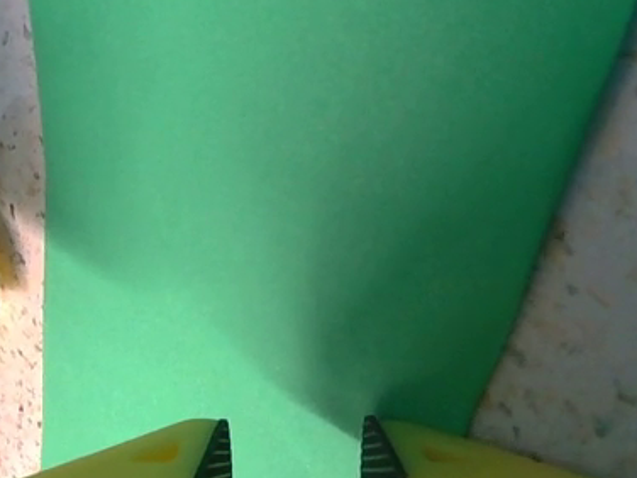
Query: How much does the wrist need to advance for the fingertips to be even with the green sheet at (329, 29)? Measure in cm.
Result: 1.3
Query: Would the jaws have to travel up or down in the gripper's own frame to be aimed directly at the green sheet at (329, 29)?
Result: up
